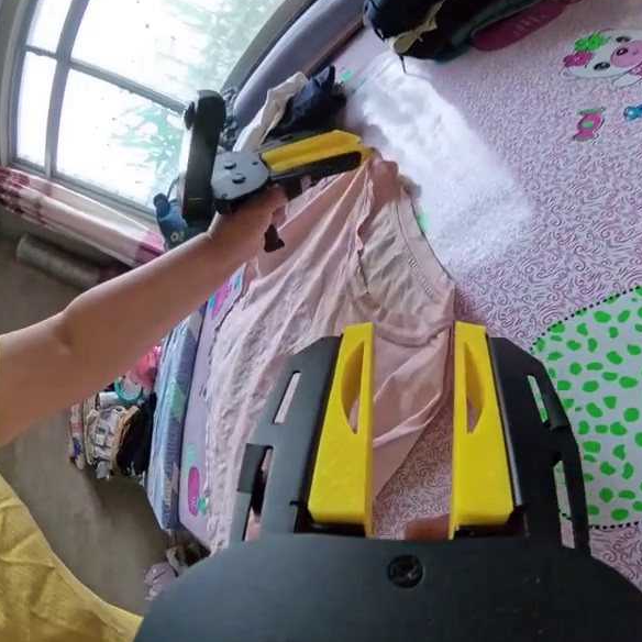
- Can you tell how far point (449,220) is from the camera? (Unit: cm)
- approx. 25.8 cm
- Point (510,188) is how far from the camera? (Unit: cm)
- approx. 20.9 cm
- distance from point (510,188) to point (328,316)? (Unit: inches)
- approx. 9.5 in
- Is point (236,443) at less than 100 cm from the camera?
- yes
